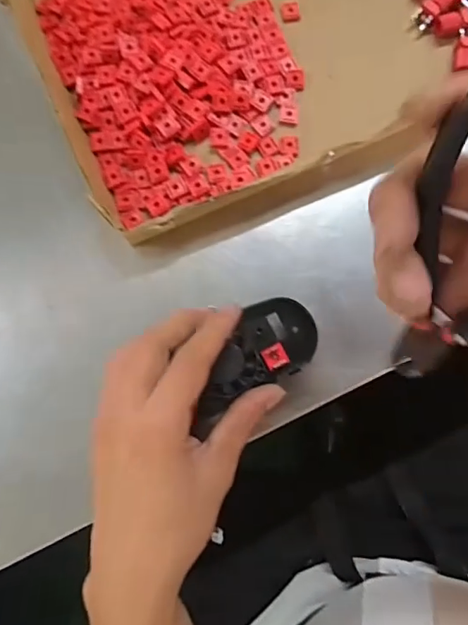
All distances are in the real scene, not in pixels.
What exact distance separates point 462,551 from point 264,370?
0.320 m

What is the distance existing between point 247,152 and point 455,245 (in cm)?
18.8

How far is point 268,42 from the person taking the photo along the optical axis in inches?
13.26

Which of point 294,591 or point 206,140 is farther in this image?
point 294,591

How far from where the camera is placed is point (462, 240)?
18.0 centimetres

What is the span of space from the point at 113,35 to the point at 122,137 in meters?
0.076

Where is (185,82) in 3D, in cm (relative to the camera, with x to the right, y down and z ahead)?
(-3.4, -16.2, 32.9)

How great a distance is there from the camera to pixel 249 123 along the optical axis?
332 mm

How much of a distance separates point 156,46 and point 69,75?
0.067m

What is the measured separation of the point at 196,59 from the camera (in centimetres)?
33.1

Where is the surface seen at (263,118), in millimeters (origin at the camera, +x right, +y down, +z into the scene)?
(22, -139, 332)

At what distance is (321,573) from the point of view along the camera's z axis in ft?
1.447

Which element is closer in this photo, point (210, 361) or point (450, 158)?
point (450, 158)

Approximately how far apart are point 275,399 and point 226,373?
0.107ft

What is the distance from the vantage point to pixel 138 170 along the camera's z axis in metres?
0.333

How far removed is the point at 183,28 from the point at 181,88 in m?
0.047

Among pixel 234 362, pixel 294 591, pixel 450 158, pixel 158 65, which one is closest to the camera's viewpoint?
pixel 450 158

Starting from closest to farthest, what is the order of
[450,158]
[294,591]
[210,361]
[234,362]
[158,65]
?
[450,158]
[210,361]
[234,362]
[158,65]
[294,591]

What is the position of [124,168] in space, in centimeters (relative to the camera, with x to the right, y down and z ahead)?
(-7.5, -10.1, 33.4)

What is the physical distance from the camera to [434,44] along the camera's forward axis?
33.0 cm

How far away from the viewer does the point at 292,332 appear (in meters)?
0.299

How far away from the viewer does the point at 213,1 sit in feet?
1.130

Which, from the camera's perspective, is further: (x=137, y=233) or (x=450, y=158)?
(x=137, y=233)
